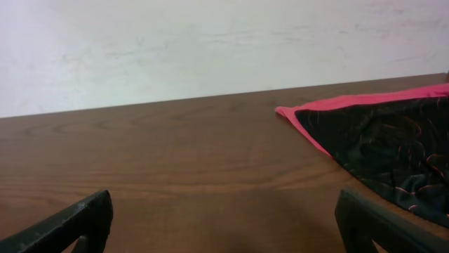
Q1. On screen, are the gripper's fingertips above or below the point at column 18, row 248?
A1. Above

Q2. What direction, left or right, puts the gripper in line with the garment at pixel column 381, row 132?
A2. Right

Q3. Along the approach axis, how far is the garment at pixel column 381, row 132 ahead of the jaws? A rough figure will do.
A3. 11 inches

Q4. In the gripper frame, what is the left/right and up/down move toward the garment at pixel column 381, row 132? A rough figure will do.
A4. 11 inches to the right, 4 inches down

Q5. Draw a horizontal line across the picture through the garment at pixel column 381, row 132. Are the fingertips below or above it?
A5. Below

